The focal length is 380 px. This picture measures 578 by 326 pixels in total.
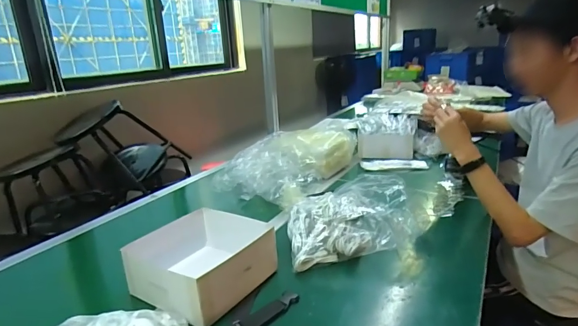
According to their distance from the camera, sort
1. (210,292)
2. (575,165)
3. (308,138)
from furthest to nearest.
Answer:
1. (308,138)
2. (575,165)
3. (210,292)

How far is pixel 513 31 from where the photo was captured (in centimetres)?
94.4

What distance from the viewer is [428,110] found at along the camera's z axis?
106.7cm

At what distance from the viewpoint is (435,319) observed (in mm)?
627

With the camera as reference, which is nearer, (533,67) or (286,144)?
(533,67)

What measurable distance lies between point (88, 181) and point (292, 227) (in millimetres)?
1417

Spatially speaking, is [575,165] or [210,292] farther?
[575,165]

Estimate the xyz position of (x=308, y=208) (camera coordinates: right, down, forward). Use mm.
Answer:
(43, 101, 851)

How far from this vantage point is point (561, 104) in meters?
0.976

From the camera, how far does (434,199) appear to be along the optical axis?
1032mm

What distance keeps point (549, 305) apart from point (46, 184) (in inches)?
71.50

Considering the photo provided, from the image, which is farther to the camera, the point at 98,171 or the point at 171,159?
the point at 171,159

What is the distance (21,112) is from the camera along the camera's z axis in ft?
5.659

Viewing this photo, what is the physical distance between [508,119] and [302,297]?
1.010 m

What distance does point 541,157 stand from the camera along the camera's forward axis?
1.085 metres

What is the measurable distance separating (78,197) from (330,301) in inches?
60.67

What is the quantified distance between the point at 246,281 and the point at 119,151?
1520mm

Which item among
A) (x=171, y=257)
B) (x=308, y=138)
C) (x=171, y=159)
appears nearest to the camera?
(x=171, y=257)

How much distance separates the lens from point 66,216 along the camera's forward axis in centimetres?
169.8

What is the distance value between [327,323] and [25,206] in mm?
1626

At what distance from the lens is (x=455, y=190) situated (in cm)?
111.7

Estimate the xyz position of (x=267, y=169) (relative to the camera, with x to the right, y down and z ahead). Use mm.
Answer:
(-68, 21, 1171)

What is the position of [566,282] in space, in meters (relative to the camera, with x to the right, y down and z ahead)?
(0.718, 0.308, 0.978)
